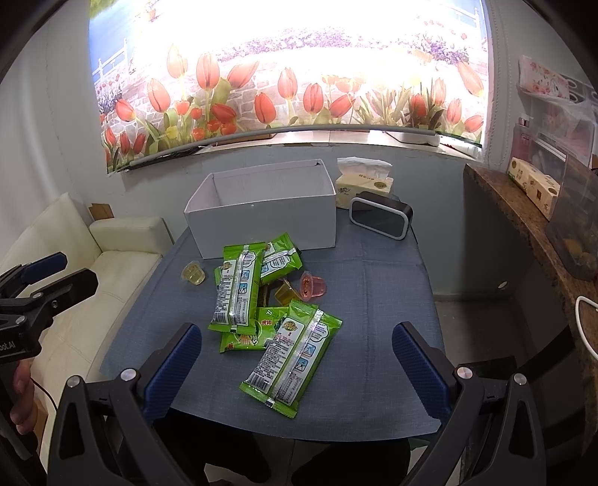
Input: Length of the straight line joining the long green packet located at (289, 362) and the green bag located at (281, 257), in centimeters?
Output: They're about 16.7 centimeters apart.
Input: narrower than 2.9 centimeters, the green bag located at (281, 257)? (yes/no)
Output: no
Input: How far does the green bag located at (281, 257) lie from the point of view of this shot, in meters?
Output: Around 0.370 meters.
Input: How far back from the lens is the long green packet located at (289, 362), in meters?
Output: Approximately 0.271 meters.
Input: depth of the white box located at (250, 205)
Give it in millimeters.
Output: 391 millimeters.
